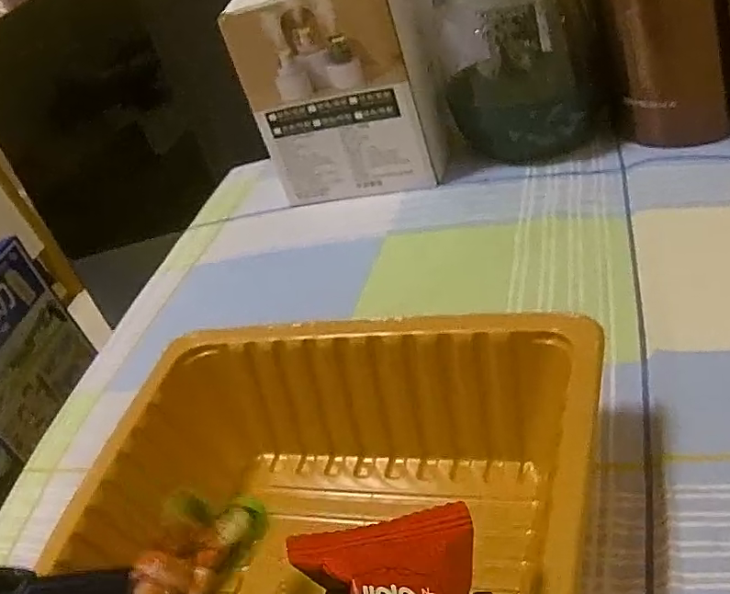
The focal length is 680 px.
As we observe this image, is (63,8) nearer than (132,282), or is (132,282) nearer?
(63,8)

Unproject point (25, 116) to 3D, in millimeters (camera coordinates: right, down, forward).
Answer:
(-452, -262, 828)

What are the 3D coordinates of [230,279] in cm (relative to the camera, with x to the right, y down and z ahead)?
(-10.5, -1.6, 53.2)

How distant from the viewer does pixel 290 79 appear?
52.1 cm

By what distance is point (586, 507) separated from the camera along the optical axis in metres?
0.201

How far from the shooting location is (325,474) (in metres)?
0.332

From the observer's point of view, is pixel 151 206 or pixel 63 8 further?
pixel 151 206

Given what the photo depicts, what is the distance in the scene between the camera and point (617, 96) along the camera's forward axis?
20.33 inches

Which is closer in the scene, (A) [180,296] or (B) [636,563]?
(B) [636,563]

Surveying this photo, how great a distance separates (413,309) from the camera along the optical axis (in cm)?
42.4

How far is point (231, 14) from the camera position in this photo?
0.498 meters

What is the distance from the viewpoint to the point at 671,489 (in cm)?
26.0

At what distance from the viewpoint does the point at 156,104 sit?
2.553ft

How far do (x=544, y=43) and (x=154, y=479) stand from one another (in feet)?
1.324

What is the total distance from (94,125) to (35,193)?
0.170m

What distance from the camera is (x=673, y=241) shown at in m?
0.403

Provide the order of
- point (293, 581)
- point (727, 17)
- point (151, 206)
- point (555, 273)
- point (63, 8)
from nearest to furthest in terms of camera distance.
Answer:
point (293, 581), point (555, 273), point (727, 17), point (63, 8), point (151, 206)

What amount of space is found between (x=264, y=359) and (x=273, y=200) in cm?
32.1

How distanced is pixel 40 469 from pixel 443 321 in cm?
29.6

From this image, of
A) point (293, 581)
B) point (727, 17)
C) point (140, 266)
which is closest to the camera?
point (293, 581)

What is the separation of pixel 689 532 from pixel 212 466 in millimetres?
227

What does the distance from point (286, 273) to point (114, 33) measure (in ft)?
1.443

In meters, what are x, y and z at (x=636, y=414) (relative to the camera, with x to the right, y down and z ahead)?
(0.127, 0.051, 0.300)
